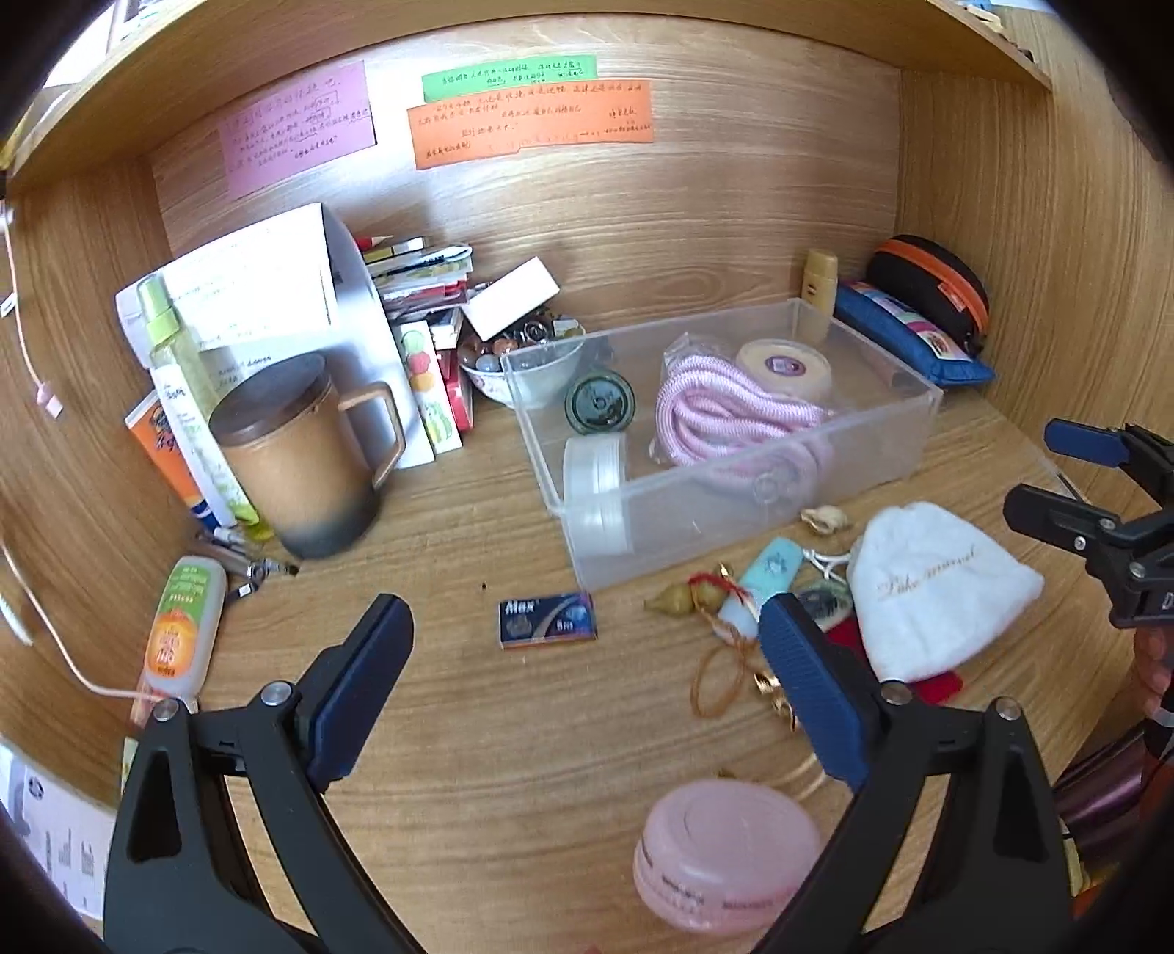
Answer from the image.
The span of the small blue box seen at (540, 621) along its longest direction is 1.9 in.
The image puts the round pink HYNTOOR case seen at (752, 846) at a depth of 3.9 in.
